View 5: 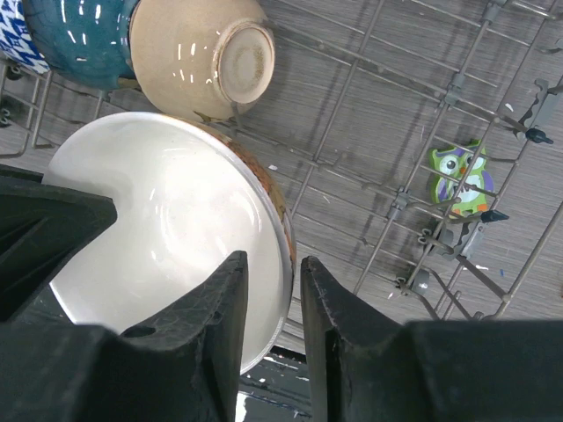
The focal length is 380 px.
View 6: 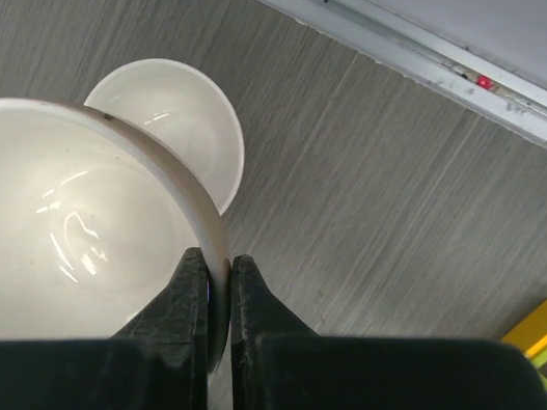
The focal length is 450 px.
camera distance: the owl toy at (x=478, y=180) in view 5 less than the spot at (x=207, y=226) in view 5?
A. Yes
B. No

B

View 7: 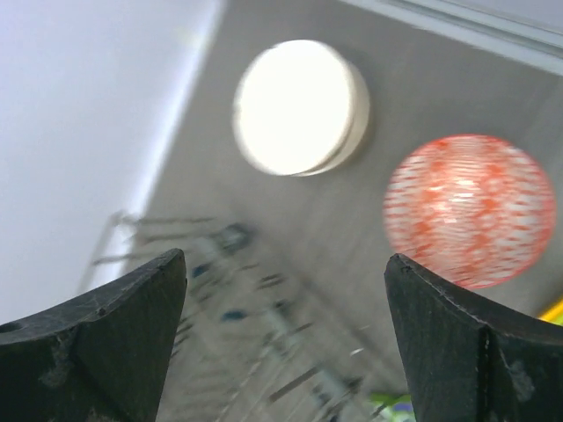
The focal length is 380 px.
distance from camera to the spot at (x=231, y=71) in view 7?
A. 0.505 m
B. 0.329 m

A

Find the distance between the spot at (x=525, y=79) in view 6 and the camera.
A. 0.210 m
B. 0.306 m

B

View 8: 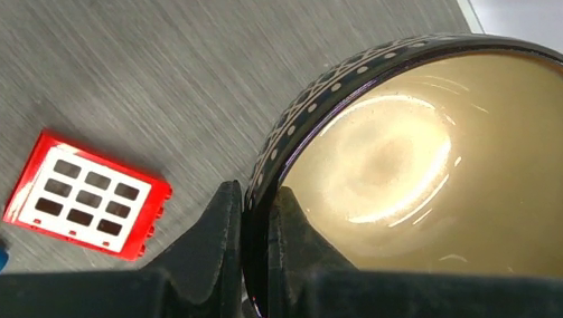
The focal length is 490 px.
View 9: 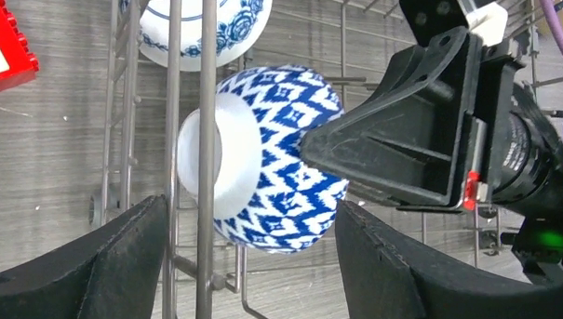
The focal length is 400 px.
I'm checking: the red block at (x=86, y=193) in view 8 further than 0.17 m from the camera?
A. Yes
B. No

A

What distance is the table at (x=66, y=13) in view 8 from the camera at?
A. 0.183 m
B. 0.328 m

B

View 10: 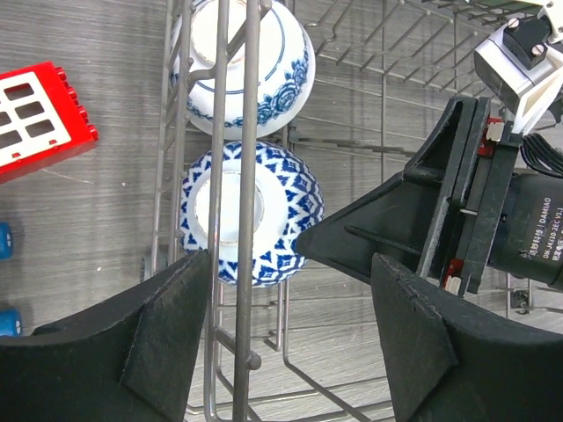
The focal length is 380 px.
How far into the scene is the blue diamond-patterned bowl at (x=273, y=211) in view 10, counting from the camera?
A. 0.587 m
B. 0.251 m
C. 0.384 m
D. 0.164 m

B

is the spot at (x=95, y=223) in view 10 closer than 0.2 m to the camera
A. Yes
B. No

B

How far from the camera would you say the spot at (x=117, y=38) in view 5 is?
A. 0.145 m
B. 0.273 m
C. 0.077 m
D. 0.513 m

B

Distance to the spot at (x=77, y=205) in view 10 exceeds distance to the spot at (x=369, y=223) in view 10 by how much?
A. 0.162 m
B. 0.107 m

B

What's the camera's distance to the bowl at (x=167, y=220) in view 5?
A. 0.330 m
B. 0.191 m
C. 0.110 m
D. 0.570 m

B

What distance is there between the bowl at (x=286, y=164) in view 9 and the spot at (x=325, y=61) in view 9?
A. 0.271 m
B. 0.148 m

A

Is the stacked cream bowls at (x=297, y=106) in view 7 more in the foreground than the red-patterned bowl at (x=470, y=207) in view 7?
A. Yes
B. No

B

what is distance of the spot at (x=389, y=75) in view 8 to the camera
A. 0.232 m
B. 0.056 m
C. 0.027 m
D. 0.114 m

D

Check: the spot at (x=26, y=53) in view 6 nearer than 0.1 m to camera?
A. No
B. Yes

A

